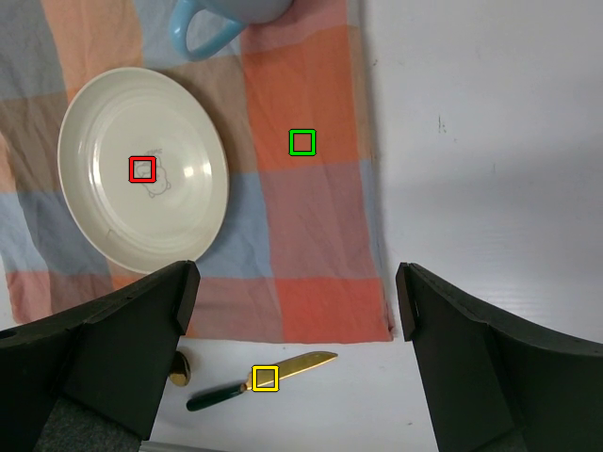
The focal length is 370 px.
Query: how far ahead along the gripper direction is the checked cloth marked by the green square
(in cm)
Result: 17.5 centimeters
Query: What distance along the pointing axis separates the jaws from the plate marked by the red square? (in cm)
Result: 20.2 centimeters
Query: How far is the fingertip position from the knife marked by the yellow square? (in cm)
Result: 28.6 centimeters
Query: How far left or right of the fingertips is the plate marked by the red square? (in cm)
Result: Left: 16.7 centimeters
